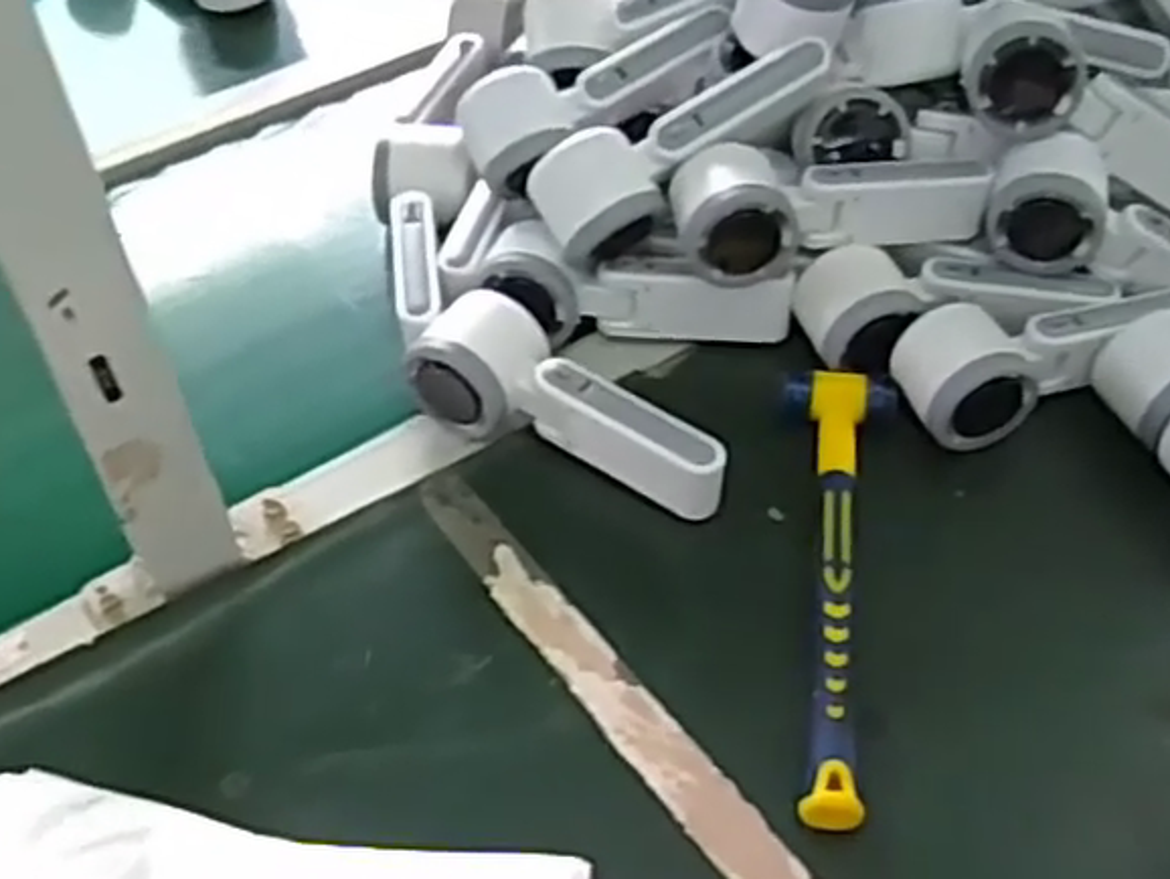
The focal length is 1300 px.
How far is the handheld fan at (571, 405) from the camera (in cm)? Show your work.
Edges: (428, 328), (712, 516)
Physical span ≈ 16.7 cm
Apparent span = √((712 − 428)² + (516 − 328)²) = 341 px
Depth = focal length × physical span / apparent span = 1300 × 16.7 / 341 = 63.7 cm
